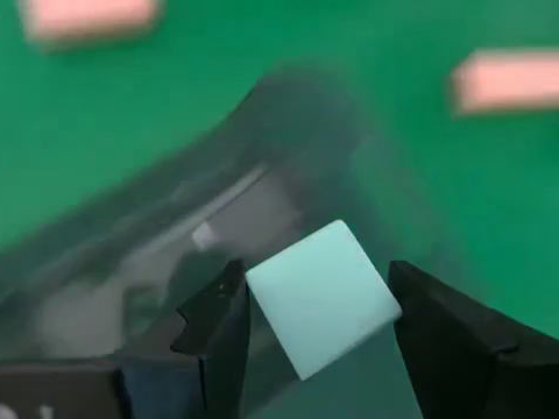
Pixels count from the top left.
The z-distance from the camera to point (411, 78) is twenty-five centimetres.
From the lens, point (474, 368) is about six centimetres away.
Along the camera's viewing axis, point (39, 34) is twenty centimetres out.
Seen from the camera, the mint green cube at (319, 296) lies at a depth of nine centimetres.
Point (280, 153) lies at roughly twenty-two centimetres from the camera.
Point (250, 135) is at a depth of twenty-two centimetres.
